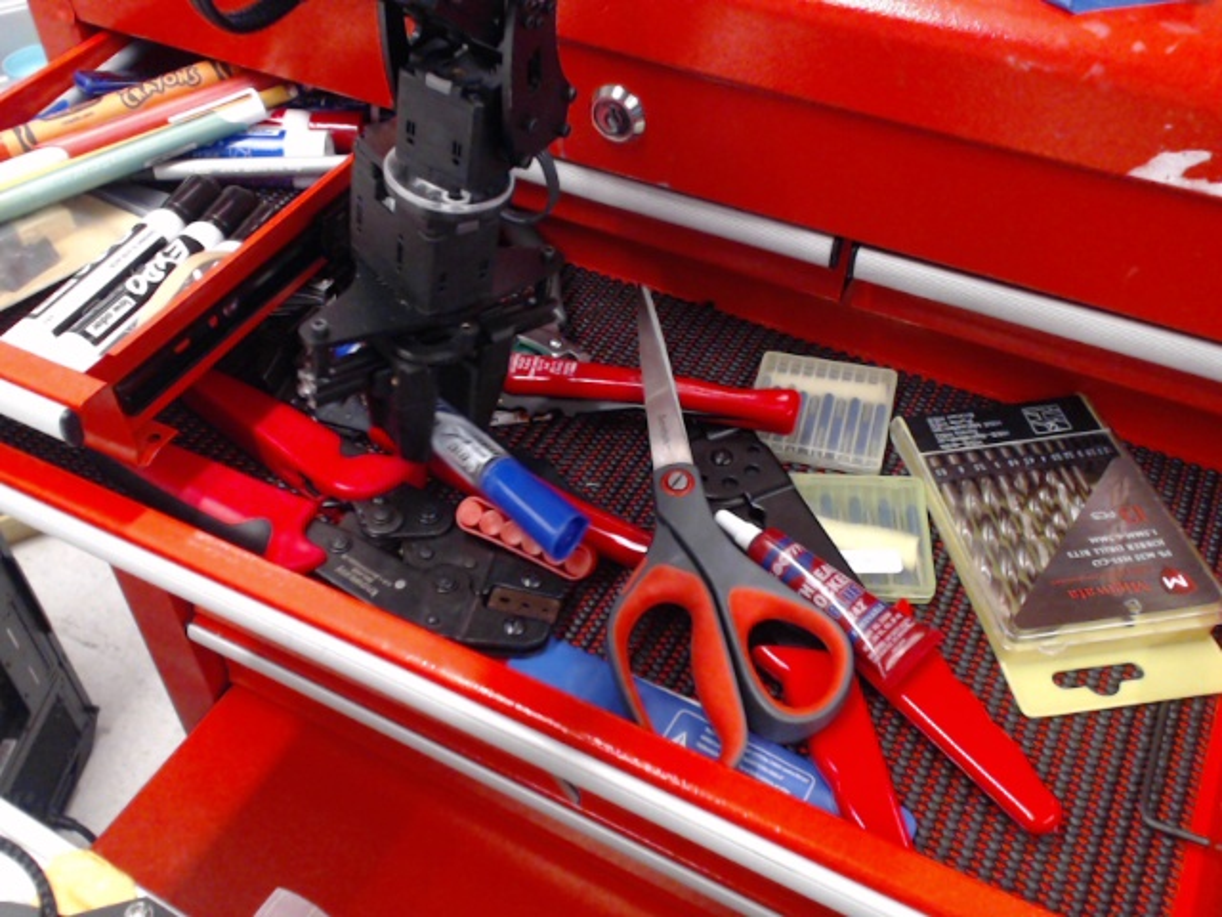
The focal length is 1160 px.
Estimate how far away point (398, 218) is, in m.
0.364
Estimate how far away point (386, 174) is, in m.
0.349
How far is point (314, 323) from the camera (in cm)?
36.4
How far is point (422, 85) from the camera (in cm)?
33.0
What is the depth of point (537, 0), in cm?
30.9
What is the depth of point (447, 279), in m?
0.370
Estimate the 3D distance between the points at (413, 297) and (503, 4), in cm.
10.4
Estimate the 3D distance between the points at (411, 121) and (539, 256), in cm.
8.4
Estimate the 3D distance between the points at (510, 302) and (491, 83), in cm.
10.2
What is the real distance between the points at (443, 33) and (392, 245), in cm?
6.7
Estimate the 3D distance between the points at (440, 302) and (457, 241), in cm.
2.3
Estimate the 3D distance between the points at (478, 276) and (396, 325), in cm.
3.2
